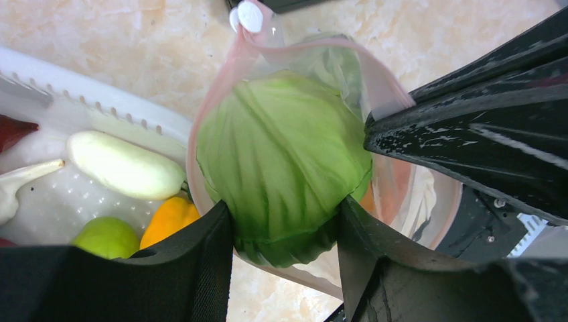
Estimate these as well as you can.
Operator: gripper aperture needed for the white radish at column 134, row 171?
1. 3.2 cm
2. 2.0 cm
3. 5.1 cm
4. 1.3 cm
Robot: 3
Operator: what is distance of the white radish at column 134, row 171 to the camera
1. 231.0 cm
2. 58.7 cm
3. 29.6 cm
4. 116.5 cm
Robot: 3
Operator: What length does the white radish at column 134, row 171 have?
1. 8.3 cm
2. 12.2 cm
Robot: 2
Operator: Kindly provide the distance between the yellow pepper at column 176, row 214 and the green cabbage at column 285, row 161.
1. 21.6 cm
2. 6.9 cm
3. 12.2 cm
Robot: 1
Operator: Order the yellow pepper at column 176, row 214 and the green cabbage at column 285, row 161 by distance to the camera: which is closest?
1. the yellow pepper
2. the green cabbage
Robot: 2
